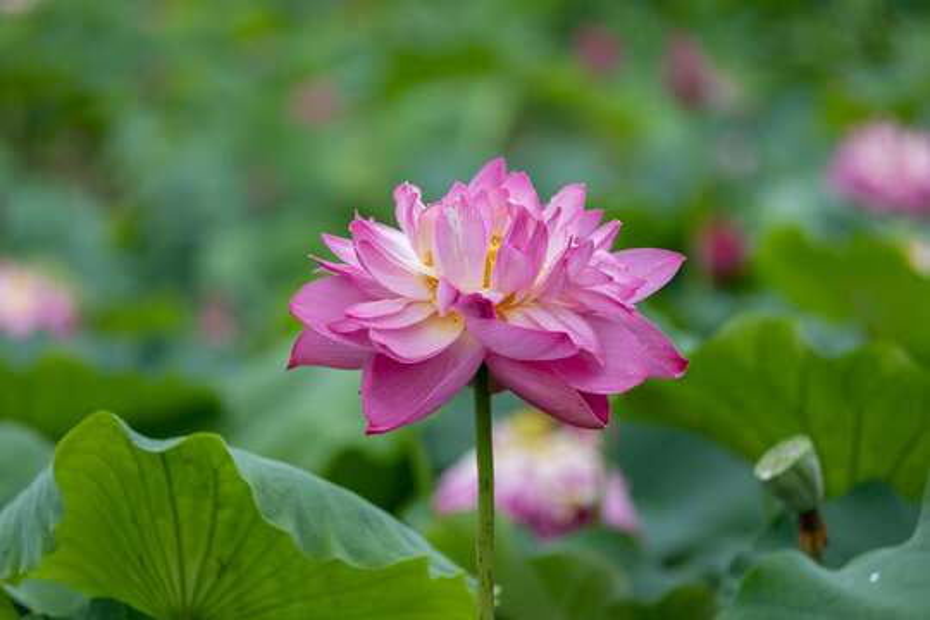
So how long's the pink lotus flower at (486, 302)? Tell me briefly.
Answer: Probably 21.1 centimetres.
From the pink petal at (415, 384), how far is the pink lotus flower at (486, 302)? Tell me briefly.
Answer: Approximately 6.0 centimetres.
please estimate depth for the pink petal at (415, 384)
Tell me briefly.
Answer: Roughly 100.3 centimetres.
